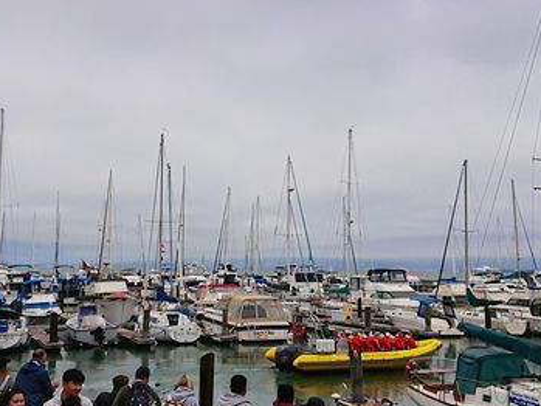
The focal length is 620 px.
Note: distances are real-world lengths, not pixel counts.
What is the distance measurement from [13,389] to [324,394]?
22.1 meters

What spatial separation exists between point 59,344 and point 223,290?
19.2 meters

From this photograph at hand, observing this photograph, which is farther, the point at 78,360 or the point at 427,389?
the point at 78,360

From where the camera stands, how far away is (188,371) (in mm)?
33151

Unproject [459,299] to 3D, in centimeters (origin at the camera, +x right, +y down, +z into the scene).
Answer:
(1898, 990, 6392)

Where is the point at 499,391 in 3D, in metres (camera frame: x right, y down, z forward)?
(6.64, 5.51, 18.45)

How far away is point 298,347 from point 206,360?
51.3 feet

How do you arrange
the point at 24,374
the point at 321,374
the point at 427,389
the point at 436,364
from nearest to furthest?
the point at 24,374 → the point at 427,389 → the point at 321,374 → the point at 436,364

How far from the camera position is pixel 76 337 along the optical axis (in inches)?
1465

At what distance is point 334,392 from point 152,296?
3033 centimetres

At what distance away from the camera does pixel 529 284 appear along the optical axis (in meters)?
75.8

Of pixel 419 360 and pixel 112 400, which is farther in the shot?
pixel 419 360

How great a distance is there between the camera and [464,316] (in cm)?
4889

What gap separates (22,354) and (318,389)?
58.8 feet

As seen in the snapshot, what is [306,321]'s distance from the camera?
43.3m

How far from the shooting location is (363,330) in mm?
43665

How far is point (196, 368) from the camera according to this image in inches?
1333

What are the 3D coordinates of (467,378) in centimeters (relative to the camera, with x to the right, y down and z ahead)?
(593, 537, 1917)

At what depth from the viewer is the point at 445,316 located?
1938 inches

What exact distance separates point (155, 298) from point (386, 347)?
2676 cm

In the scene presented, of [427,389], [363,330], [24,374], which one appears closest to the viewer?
[24,374]

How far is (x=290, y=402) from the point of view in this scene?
22.8ft

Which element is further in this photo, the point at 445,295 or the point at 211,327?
the point at 445,295
